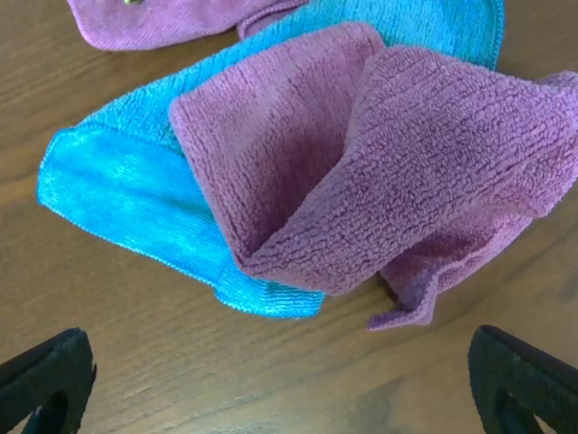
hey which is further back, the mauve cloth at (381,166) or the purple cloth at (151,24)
the purple cloth
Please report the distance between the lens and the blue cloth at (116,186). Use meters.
0.240 m
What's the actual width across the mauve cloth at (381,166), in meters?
0.095 m
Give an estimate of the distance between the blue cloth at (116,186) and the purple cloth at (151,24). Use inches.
4.2 in
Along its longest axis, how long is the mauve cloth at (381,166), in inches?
6.8 in
